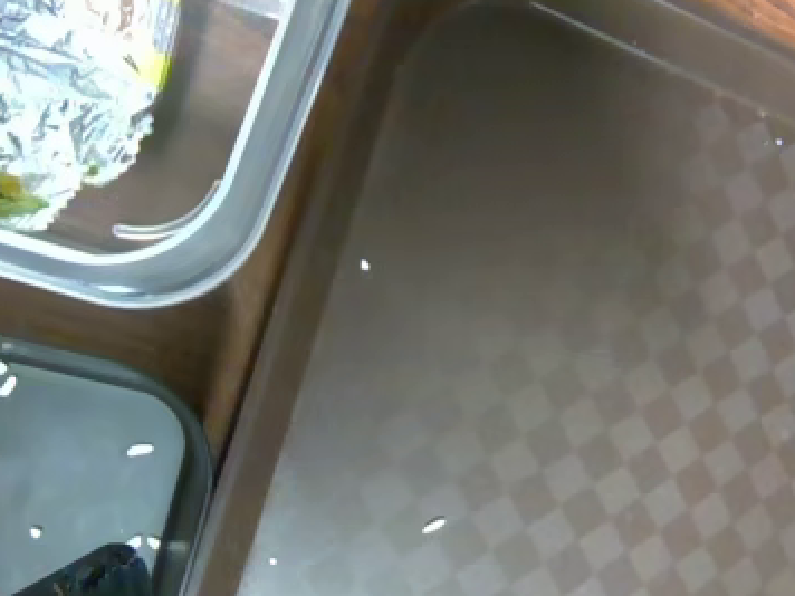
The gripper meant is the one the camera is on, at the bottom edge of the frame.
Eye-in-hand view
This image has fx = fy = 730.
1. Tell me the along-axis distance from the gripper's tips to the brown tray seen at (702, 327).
roughly 142 millimetres
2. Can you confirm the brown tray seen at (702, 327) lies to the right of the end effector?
yes
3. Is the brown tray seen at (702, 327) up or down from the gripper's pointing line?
down
